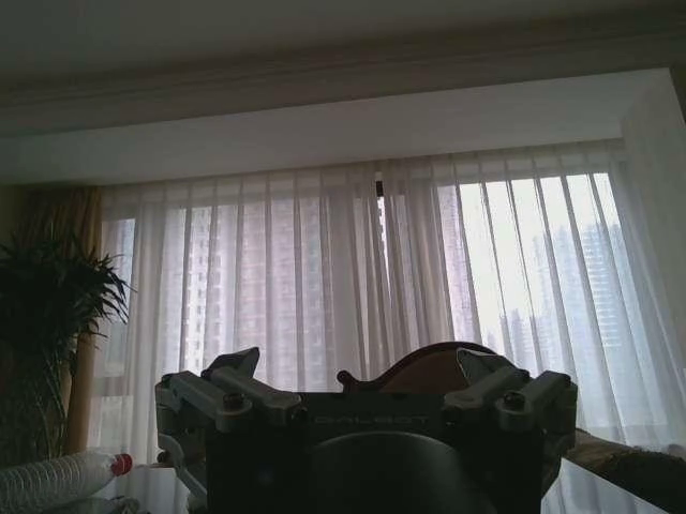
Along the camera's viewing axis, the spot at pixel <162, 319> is 2.77 metres out.
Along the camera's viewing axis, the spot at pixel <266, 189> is 2.93 metres out.
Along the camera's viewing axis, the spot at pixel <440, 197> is 2.82 metres out.
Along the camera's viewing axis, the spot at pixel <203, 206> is 2.94 metres out.
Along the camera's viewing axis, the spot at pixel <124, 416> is 2.65 metres out.
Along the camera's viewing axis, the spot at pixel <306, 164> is 2.75 metres out.
